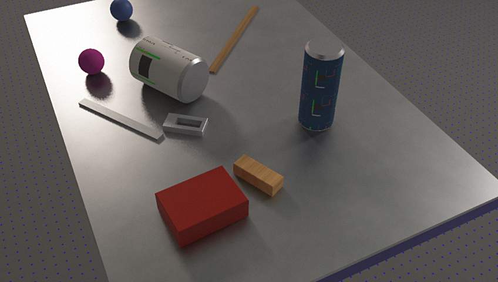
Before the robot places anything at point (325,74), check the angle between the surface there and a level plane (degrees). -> 90°
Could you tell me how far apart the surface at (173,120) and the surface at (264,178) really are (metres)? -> 0.181 m
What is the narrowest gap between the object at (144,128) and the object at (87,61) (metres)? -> 0.055 m
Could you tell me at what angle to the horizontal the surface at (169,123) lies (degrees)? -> 0°
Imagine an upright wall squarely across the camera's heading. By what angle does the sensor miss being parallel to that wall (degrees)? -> 44°
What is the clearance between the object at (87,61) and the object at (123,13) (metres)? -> 0.129 m
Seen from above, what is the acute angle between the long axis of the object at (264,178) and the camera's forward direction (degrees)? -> 52°
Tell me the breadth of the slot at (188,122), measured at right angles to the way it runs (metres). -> 0.015 m
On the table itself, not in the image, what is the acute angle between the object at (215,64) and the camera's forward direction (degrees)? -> 19°
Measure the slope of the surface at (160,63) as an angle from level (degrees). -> 40°
